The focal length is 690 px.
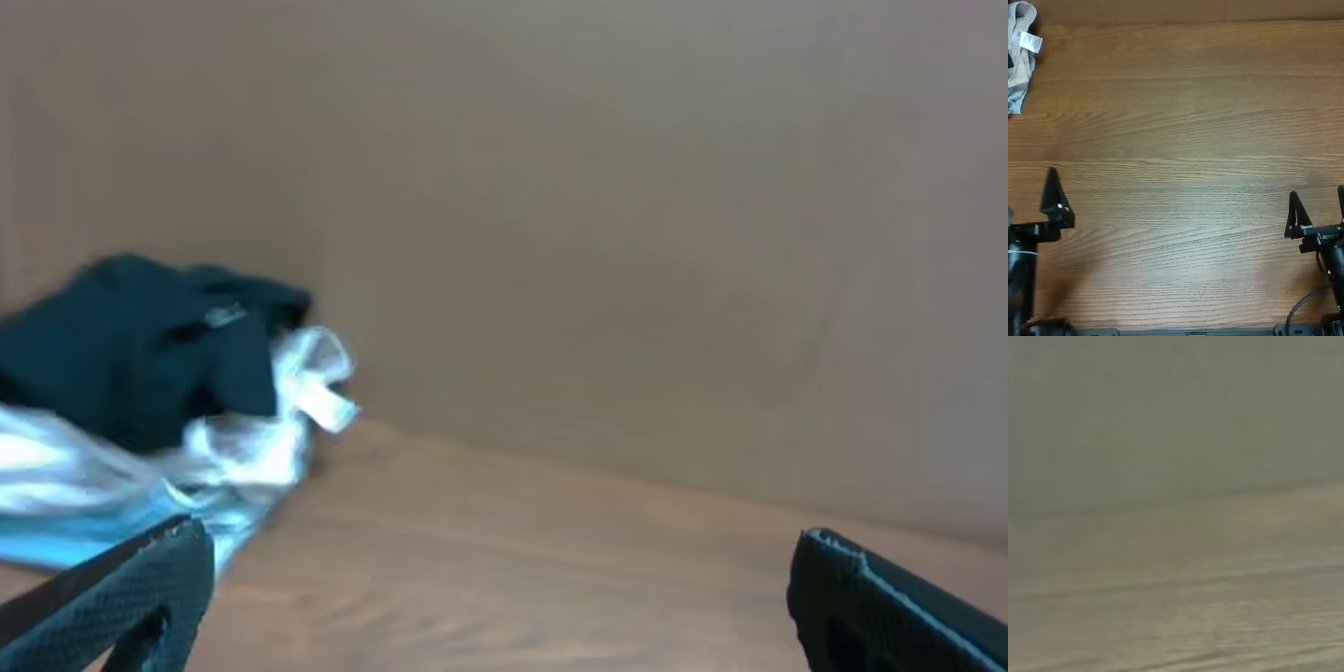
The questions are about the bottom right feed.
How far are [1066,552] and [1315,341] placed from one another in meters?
0.31

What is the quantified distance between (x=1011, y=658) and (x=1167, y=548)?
158 millimetres

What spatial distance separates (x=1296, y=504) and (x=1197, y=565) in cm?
11.3

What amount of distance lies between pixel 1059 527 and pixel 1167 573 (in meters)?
0.21

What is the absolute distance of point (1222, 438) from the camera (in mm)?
667

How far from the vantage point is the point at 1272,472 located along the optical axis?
66.3 cm

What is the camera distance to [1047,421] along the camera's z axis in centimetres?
73.6

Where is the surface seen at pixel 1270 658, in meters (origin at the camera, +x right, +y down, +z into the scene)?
(0.060, 0.096, 0.428)

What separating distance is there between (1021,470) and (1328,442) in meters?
0.33

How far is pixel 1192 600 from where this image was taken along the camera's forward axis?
52.6 centimetres

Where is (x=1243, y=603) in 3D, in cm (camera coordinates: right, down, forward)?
(5.0, 7.1, 49.8)

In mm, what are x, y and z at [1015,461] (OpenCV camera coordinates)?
(-158, -44, 780)

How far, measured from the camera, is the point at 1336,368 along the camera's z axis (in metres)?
0.59

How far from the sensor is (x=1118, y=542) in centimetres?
67.3

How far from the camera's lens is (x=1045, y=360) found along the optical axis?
69.7 centimetres

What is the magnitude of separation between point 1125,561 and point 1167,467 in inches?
4.83

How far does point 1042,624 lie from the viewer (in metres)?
0.57

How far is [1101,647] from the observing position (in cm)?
51.1
